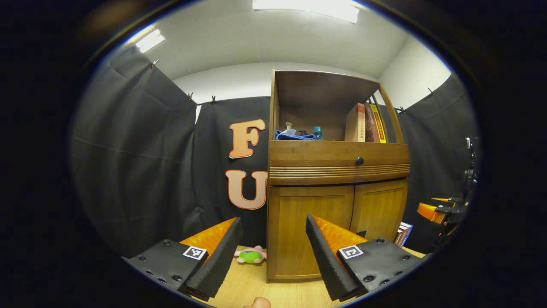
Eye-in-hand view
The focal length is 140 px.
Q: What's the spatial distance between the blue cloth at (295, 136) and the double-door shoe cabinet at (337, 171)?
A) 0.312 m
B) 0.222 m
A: B) 0.222 m
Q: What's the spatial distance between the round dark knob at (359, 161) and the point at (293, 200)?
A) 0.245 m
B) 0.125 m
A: A) 0.245 m
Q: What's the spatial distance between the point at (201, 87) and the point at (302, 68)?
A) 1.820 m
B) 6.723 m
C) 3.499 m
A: A) 1.820 m
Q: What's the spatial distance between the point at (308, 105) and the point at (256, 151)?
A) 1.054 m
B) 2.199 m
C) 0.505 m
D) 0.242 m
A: C) 0.505 m
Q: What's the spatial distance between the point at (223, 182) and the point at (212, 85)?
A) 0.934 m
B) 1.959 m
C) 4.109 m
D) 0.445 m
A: B) 1.959 m
